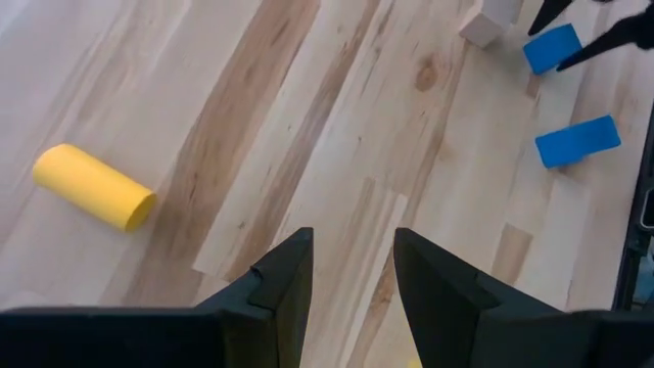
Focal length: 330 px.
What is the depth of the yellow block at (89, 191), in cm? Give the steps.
Real span: about 2.9 cm
Opposite edges: (81, 207), (105, 165)
Apparent span = sqrt((105 - 81)^2 + (207 - 165)^2) = 48 px
Distance from the camera = focal length * real span / apparent span = 330 * 2.9 / 48 = 19.9 cm
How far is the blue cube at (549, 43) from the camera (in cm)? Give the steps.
Real span: about 3.1 cm
Opposite edges: (544, 32), (559, 63)
Apparent span = sqrt((559 - 544)^2 + (63 - 32)^2) = 34 px
Distance from the camera = focal length * real span / apparent span = 330 * 3.1 / 34 = 30.1 cm
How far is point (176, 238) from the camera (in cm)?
23.0
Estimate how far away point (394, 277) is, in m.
0.264
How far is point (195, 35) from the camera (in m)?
0.251
